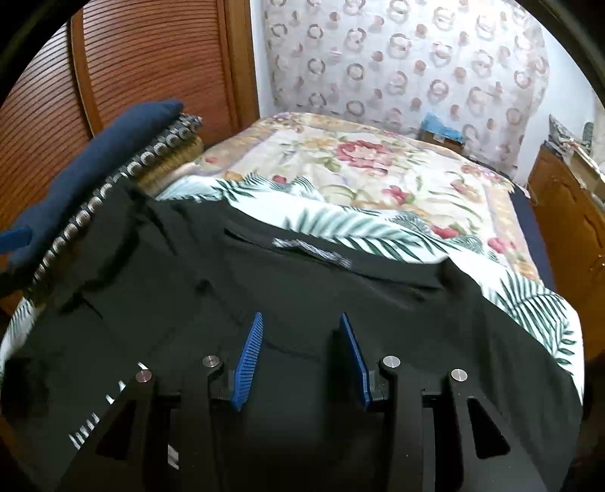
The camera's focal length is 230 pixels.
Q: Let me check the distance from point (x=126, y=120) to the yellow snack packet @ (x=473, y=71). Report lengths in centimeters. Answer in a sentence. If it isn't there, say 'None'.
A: None
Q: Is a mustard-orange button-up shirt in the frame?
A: no
